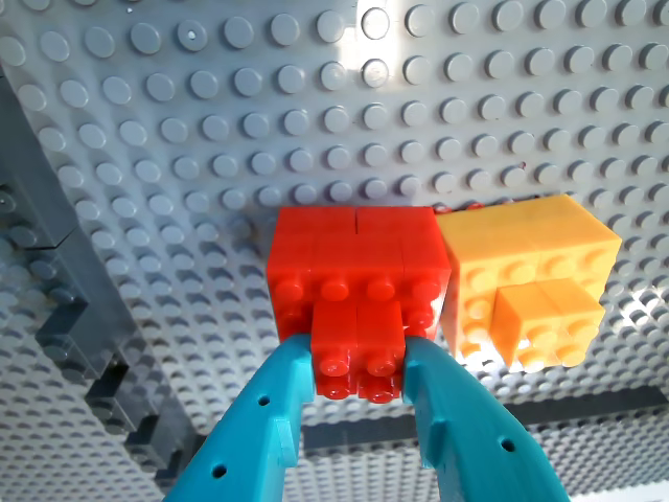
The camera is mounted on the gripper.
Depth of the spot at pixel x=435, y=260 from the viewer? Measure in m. Somewhere near 0.06m.
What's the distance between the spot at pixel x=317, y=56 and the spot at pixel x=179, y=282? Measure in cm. Approximately 6cm.
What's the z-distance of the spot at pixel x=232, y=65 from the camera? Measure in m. 0.07m or so.
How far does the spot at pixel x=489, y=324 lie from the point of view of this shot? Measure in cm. 8cm or so.
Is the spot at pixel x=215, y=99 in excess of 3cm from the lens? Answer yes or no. yes
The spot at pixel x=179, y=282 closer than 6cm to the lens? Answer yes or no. no
